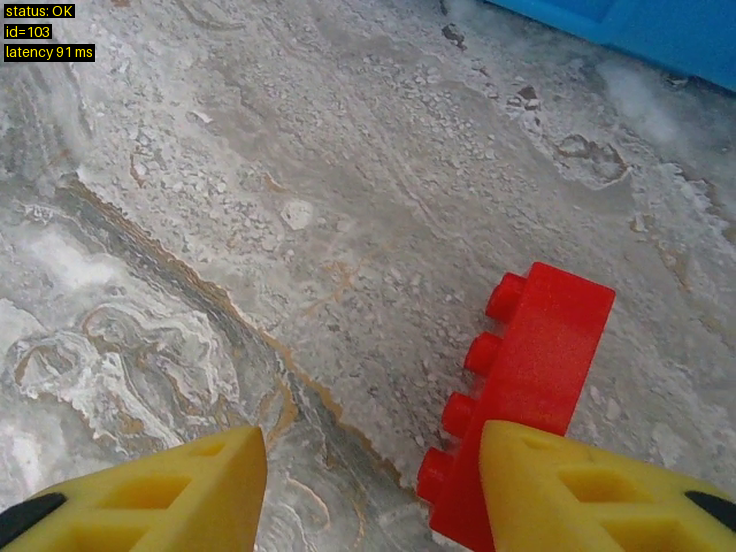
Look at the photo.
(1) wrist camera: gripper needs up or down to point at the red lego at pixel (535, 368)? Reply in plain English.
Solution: Shift up, then it points at the red lego at pixel (535, 368).
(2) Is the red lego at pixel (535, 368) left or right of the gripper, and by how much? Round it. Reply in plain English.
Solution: I'd say 4 centimeters right.
